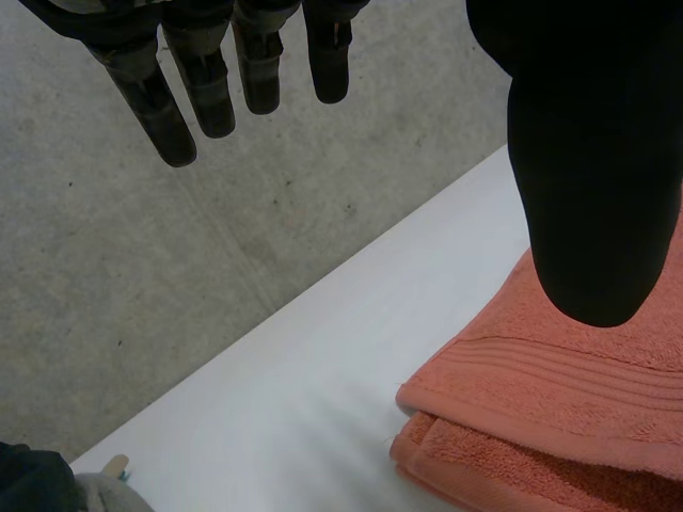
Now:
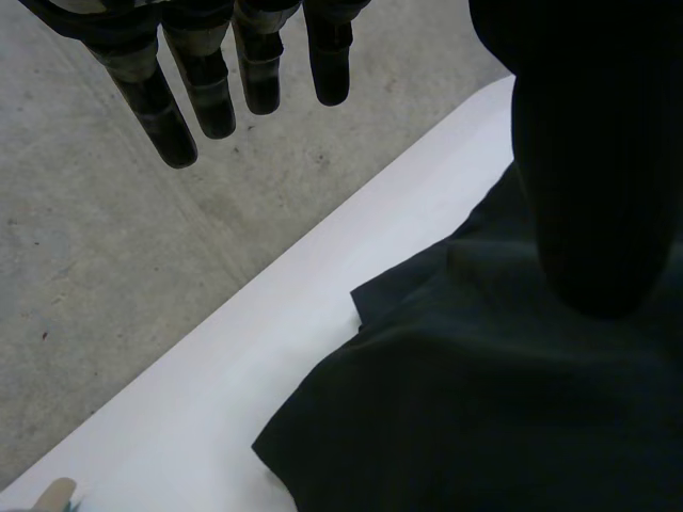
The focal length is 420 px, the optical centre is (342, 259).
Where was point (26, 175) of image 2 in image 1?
[115, 224]
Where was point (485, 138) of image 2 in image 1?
[484, 207]
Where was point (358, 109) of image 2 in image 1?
[387, 163]
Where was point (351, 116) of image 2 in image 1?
[380, 170]
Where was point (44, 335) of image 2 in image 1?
[119, 343]
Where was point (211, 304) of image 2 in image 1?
[245, 327]
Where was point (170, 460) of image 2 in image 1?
[188, 454]
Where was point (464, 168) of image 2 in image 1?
[455, 239]
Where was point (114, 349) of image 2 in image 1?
[168, 357]
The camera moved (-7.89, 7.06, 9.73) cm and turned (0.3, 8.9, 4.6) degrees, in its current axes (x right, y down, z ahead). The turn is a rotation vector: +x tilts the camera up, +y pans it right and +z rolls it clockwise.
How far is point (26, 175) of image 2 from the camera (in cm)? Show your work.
Same point in image 1: (115, 224)
Lens distortion: small
With the camera's turn undone = (115, 224) rotated by (-0.3, -8.9, -4.6) degrees = (20, 246)
Parallax in y = 246 - 175 = 71 px
Pixels from centre = 246 - 259 = -13 px
Depth = (focal length * move down - pixels from centre * move ahead) / parallax = (420 * 7.06 - (-13) * 9.73) / 71 = (2965.2 - (-126.49)) / 71 = 3091.69 / 71 = 43.5 cm
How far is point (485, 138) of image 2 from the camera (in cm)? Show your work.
Same point in image 1: (484, 207)
Lens distortion: small
With the camera's turn undone = (484, 207) rotated by (-0.3, -8.9, -4.6) degrees = (410, 203)
Parallax in x = 410 - 485 = -75 px
Pixels from centre = 410 - 342 = 68 px
Depth = (focal length * move right - pixels from centre * move ahead) / parallax = (420 * (-7.89) - 68 * 9.73) / (-75) = (-3313.8 - 661.64) / (-75) = -3975.44 / (-75) = 53.0 cm
